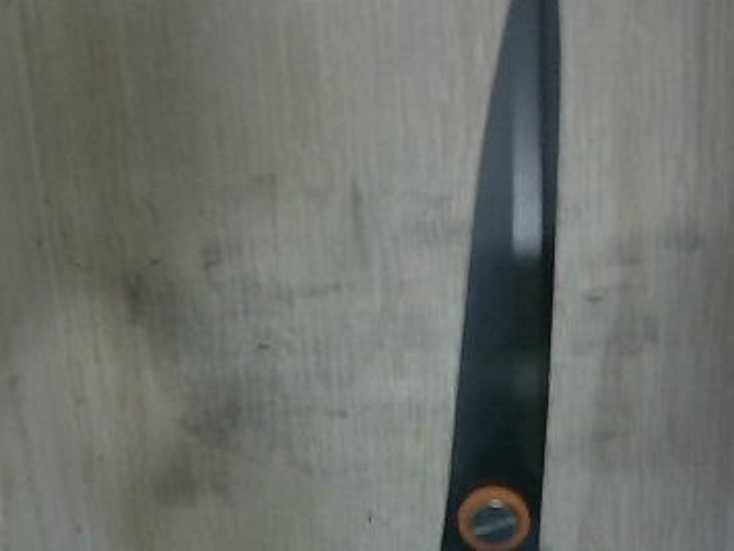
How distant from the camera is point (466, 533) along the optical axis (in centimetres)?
14.4

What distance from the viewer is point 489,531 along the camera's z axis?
14.3 centimetres

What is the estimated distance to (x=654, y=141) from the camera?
19.0 centimetres

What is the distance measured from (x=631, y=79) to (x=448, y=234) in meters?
0.048

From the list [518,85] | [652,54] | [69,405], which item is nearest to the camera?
[518,85]

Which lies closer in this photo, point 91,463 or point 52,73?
point 52,73

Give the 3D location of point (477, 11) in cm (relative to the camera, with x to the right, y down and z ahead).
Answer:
(2.2, -5.2, 18.7)

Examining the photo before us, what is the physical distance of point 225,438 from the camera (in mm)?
213

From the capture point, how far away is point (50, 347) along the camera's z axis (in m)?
0.202

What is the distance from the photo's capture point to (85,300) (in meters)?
0.207

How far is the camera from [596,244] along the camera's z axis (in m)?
0.196

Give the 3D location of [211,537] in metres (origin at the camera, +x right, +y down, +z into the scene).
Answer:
(-0.035, 0.059, 0.219)

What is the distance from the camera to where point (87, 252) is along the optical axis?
204mm

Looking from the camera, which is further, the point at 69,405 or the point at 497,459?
the point at 69,405

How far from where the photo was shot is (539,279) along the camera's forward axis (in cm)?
13.6

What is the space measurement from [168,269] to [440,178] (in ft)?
0.198

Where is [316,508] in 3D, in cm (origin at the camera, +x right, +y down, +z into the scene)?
(-1.1, 5.2, 21.5)

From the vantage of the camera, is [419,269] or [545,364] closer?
[545,364]

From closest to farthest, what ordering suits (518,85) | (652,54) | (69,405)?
(518,85), (652,54), (69,405)

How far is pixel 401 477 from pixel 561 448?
0.118 feet

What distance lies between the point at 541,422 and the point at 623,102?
7.8 cm

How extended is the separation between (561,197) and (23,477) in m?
0.120

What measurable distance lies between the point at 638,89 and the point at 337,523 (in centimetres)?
11.5
